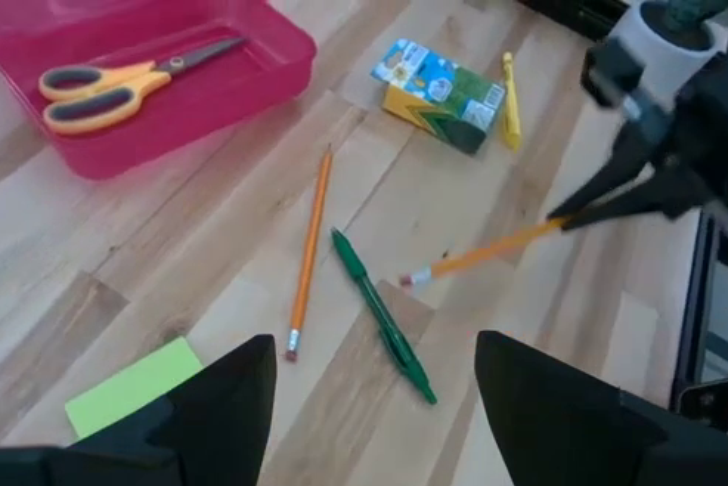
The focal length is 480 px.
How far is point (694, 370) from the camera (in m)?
0.375
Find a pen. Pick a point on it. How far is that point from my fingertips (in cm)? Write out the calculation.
Where the fingertips would meet: pixel (374, 355), depth: about 11.0 cm
Pen: pixel (395, 341), depth: about 33.2 cm
Ahead = object depth - fingertip depth = 33.2 - 11.0 = 22.2 cm
Right of the fingertips: about 3.5 cm
Down from the fingertips: about 3.0 cm
Straight-line distance = sqrt(ahead^2 + right^2 + down^2) = sqrt(22.2^2 + 3.5^2 + 3.0^2) = 22.7 cm
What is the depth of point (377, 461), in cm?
29.9
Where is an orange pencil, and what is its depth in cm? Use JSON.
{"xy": [300, 305], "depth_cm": 33.5}
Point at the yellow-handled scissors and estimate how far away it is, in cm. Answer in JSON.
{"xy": [96, 95], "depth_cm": 37.4}
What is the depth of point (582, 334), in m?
0.373
